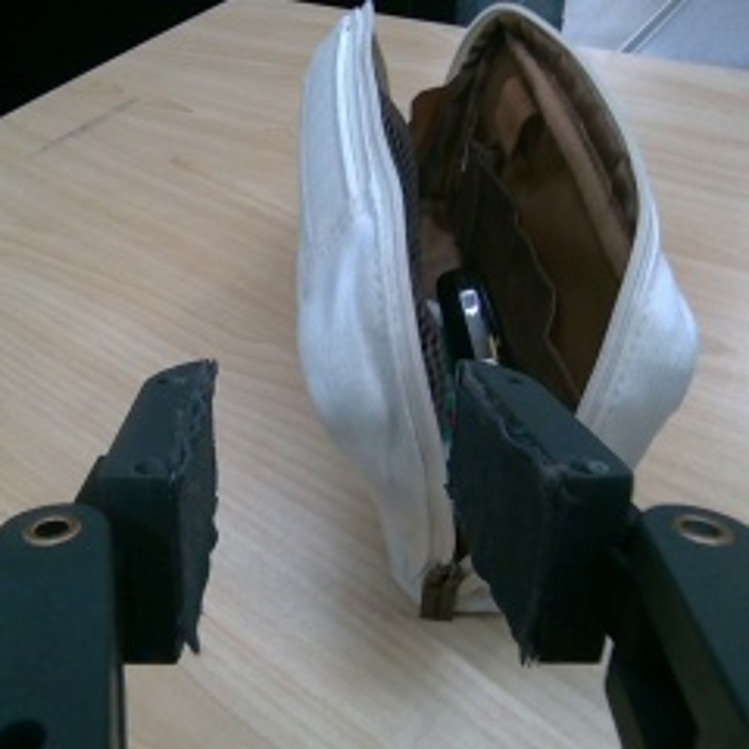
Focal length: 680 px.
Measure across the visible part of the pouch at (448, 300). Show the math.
True span: about 8.1 cm
Edge pixels: (302, 348), (658, 232)
Span in the image = sqrt((658 - 302)^2 + (348 - 232)^2) = 374 px
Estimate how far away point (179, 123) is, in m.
0.445
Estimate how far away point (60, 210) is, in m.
0.386
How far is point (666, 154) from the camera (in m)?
0.356
